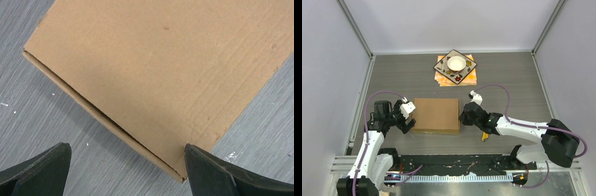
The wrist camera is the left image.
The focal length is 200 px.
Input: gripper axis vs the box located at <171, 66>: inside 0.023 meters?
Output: no
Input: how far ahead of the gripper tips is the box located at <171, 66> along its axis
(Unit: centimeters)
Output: 5.2 centimeters
